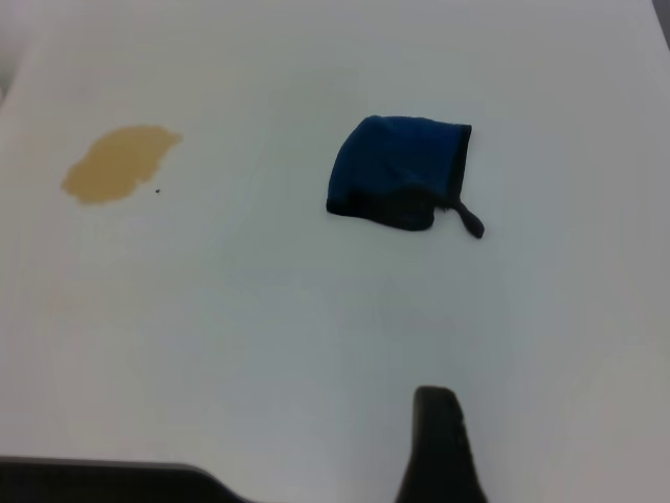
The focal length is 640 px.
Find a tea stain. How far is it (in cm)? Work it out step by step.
Position in the image: (117, 162)
Edge pixels: (84, 202), (154, 125)
Span in the image = √((154 − 84)² + (202 − 125)²) = 104 px
Actual span ≈ 10.7 cm
Depth = focal length × actual span / span in the image = 640 × 10.7 / 104 = 65.8 cm
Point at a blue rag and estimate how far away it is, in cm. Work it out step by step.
Position in the image: (399, 183)
Edge pixels: (334, 165), (461, 179)
Span in the image = √((461 − 334)² + (179 − 165)²) = 128 px
Actual span ≈ 12.0 cm
Depth = focal length × actual span / span in the image = 640 × 12.0 / 128 = 60.0 cm
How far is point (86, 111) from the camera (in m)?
0.652
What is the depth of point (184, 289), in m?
0.540
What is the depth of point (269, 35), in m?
0.715
